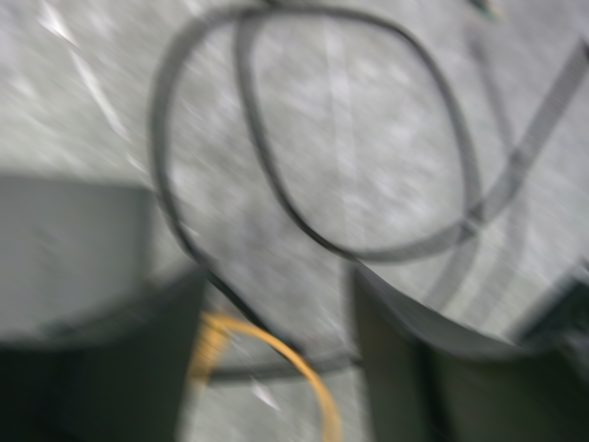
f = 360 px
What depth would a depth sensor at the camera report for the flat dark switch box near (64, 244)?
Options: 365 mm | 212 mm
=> 212 mm
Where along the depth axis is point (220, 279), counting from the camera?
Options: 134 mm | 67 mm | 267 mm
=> 267 mm
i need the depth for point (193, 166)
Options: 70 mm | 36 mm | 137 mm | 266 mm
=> 266 mm
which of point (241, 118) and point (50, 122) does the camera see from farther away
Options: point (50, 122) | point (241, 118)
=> point (241, 118)
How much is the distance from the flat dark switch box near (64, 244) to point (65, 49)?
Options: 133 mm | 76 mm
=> 133 mm
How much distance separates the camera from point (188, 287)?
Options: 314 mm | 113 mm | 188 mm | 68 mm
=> 113 mm
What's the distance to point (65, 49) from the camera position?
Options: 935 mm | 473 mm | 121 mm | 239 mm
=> 239 mm
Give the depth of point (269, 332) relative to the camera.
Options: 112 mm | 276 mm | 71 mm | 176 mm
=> 276 mm
